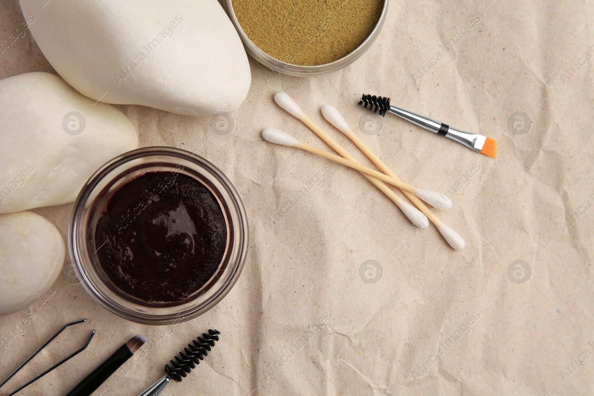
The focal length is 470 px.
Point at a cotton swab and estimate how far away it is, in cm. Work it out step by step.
Location: (353, 164)
Opposite edges: (264, 130), (451, 203)
Size in pixels = sqrt((451 - 264)^2 + (203 - 130)^2) = 201 px
Physical size ≈ 7.8 cm
Distance = focal length * physical size / size in pixels = 470 * 7.8 / 201 = 18.2 cm
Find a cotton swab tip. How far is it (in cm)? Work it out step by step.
Location: (279, 137)
Opposite edges: (262, 131), (299, 143)
Size in pixels = sqrt((299 - 262)^2 + (143 - 131)^2) = 39 px
Physical size ≈ 1.5 cm
Distance = focal length * physical size / size in pixels = 470 * 1.5 / 39 = 18.1 cm
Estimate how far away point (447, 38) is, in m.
0.190
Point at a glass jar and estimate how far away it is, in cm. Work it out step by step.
Location: (96, 205)
Opposite edges: (73, 216), (246, 252)
Size in pixels = sqrt((246 - 73)^2 + (252 - 216)^2) = 177 px
Physical size ≈ 5.9 cm
Distance = focal length * physical size / size in pixels = 470 * 5.9 / 177 = 15.7 cm
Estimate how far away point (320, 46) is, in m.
0.175
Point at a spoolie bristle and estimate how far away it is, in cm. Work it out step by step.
Location: (191, 356)
Opposite edges: (170, 376), (218, 330)
Size in pixels = sqrt((218 - 170)^2 + (376 - 330)^2) = 66 px
Physical size ≈ 2.5 cm
Distance = focal length * physical size / size in pixels = 470 * 2.5 / 66 = 17.8 cm
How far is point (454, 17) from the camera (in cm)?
19.0
